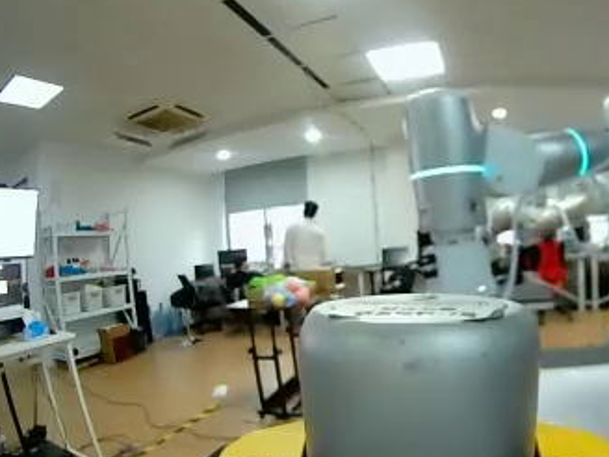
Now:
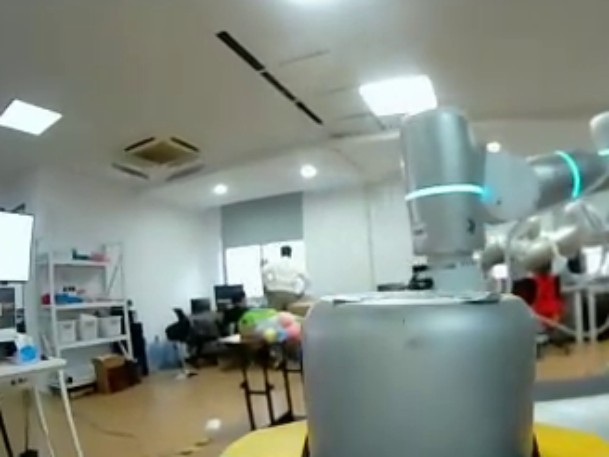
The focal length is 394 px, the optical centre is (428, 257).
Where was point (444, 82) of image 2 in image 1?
[453, 49]
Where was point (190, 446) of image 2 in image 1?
[198, 413]
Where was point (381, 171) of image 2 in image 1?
[387, 135]
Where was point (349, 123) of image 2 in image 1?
[356, 87]
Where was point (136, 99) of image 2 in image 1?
[140, 68]
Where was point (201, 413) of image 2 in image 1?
[208, 379]
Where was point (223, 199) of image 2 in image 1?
[227, 164]
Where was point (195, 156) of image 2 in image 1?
[199, 123]
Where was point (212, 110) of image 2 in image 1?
[217, 76]
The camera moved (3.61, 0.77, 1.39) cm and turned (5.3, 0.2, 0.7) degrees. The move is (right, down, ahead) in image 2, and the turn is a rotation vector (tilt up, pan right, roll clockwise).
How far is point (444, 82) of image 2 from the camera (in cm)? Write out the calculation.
Same point in image 1: (453, 49)
Lens distortion: too large to triangulate
Depth by eye ≈ 313.0 cm
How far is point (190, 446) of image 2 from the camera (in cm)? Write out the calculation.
Same point in image 1: (198, 413)
Lens distortion: too large to triangulate
Depth by eye ≈ 203.1 cm
